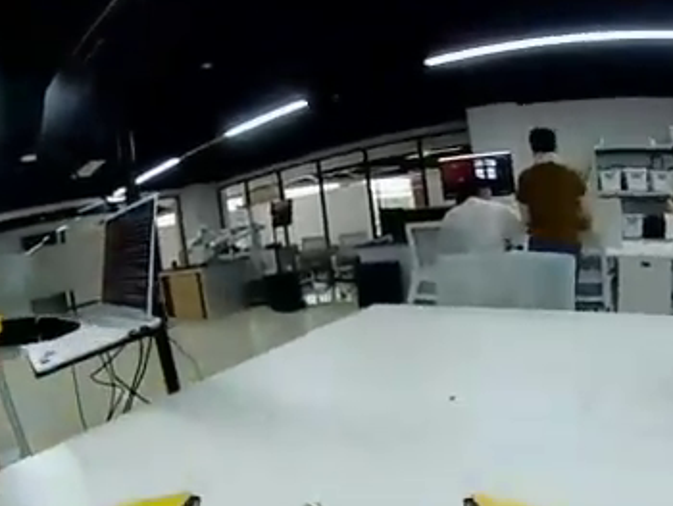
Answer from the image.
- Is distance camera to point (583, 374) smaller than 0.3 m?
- no
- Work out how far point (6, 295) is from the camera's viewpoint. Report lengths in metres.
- roughly 4.37 m
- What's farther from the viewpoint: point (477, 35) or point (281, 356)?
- point (477, 35)
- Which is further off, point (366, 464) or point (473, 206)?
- point (473, 206)
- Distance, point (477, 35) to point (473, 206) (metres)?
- roughly 2.20 m
